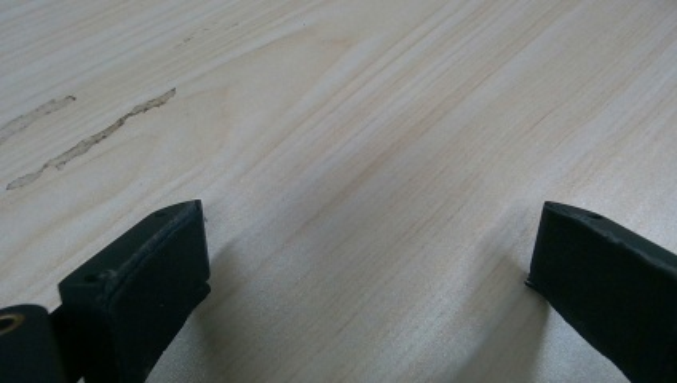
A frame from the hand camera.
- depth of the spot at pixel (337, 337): 0.097 m
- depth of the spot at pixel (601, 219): 0.071 m
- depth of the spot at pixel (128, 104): 0.134 m
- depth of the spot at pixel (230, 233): 0.110 m
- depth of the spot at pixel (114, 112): 0.132 m
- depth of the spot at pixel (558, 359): 0.094 m
